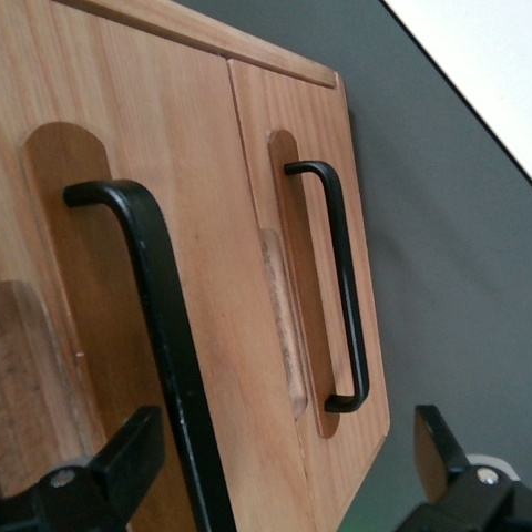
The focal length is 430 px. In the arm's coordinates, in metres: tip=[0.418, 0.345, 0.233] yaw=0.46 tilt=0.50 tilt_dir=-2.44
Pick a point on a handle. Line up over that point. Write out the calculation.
Handle: pixel (140, 215)
Where the gripper would land: (437, 262)
Error right in the picture ~ -0.033 m
Error up in the picture ~ 0.073 m
Picture right, in the arm's axes = (cos(yaw), sin(yaw)) = (cos(0.46), sin(0.46)) = (0.896, 0.444)
Picture up, in the arm's axes = (-sin(yaw), cos(yaw)) = (-0.444, 0.896)
Move = error right * picture right + error up * picture up = -0.033 * (0.896, 0.444) + 0.073 * (-0.444, 0.896) = (-0.062, 0.051) m
Goal = tip + move = (0.418, 0.345) + (-0.062, 0.051) = (0.356, 0.396) m
Distance to move = sqrt((-0.062)**2 + 0.051**2) = 0.080 m
Lined up before the move (within 0.02 m)? 0.080 >= 0.02, so no
